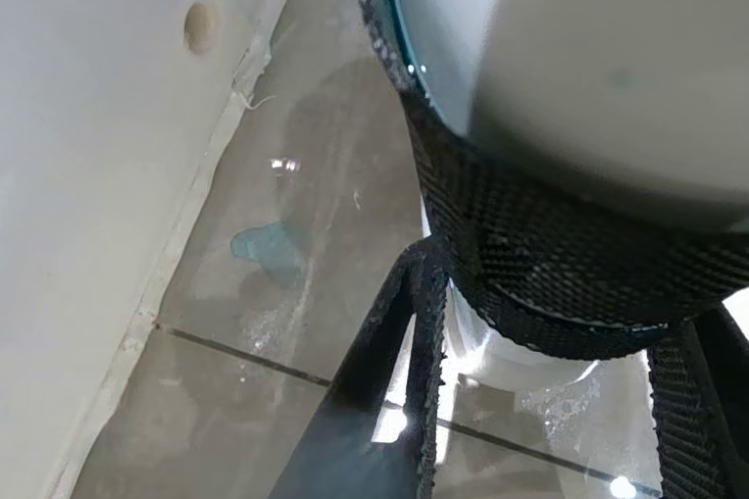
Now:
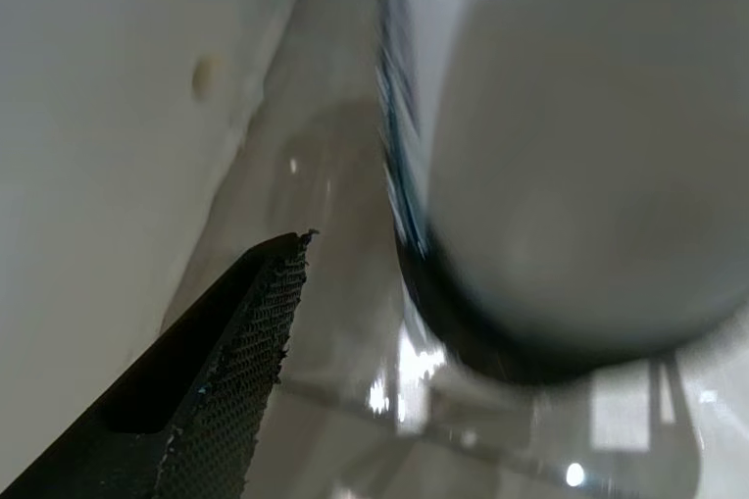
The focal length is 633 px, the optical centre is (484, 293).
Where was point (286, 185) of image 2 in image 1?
[297, 153]
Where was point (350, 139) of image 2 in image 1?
[366, 100]
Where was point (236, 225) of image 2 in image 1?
[240, 198]
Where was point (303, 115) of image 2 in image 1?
[314, 75]
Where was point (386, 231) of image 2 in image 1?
[408, 201]
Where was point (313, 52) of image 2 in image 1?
[324, 6]
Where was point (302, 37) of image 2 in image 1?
out of view
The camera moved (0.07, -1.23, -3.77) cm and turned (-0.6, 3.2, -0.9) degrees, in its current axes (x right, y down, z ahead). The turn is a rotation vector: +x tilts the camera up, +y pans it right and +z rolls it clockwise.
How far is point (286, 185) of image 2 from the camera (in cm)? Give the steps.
In image 1: (297, 153)
Lens distortion: small
Without the rotation = (297, 153) rotated by (0.6, -3.2, 0.9) degrees = (260, 140)
Disparity in y = 140 - 185 = -45 px
Pixels from centre = 140 - 293 = -153 px
Depth = (focal length * move down - pixels from centre * move ahead) / disparity = (633 * (-1.23) - (-153) * (-3.77)) / (-45) = (-778.59 - 576.81) / (-45) = -1355.4 / (-45) = 30.1 cm
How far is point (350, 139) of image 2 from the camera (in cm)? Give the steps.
In image 1: (366, 100)
Lens distortion: small
Without the rotation = (366, 100) rotated by (0.6, -3.2, 0.9) degrees = (332, 88)
Disparity in y = 88 - 139 = -51 px
Pixels from centre = 88 - 293 = -205 px
Depth = (focal length * move down - pixels from centre * move ahead) / disparity = (633 * (-1.23) - (-205) * (-3.77)) / (-51) = (-778.59 - 772.85) / (-51) = -1551.44 / (-51) = 30.4 cm
